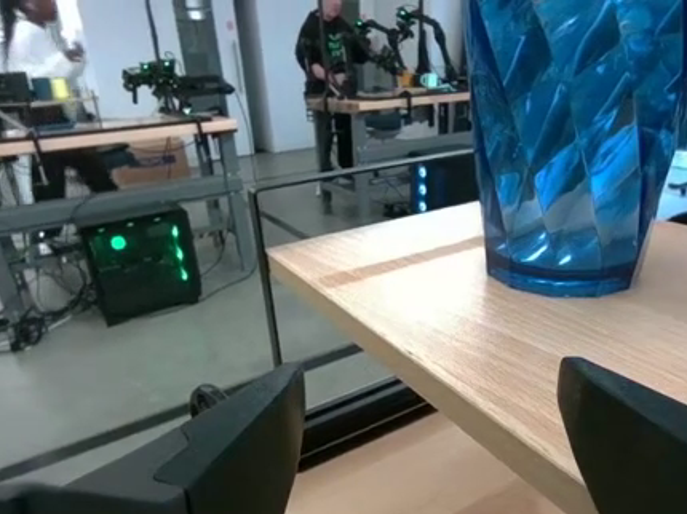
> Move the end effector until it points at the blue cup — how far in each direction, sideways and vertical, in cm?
5.9 centimeters to the right, 4.8 centimeters up
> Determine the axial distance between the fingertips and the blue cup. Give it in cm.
8.8 centimeters
